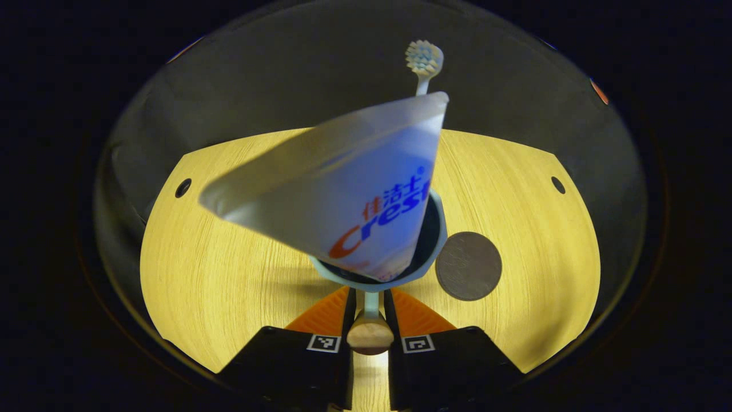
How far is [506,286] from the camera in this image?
0.166 metres

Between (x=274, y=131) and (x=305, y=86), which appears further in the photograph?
(x=274, y=131)

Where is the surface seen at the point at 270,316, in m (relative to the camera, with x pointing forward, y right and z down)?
(0.156, -0.110, 0.141)

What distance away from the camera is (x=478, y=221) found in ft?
0.710

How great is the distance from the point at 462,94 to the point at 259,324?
49.8cm

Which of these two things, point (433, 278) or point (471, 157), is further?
point (471, 157)

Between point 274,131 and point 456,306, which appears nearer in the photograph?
point 456,306

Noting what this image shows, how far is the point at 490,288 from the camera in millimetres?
168

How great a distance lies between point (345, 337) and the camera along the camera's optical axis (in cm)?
6.8

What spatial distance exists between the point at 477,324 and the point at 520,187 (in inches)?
10.58

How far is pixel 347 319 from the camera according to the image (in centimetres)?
8.7

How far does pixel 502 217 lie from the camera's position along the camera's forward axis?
0.217 m

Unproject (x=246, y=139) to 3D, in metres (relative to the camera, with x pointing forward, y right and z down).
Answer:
(0.314, -0.261, -0.171)

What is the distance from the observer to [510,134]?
0.977 ft

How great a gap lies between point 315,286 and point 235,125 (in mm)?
386

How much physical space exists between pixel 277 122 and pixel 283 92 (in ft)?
0.255

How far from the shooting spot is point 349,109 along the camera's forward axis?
11.12 inches

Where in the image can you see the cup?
(436, 240)
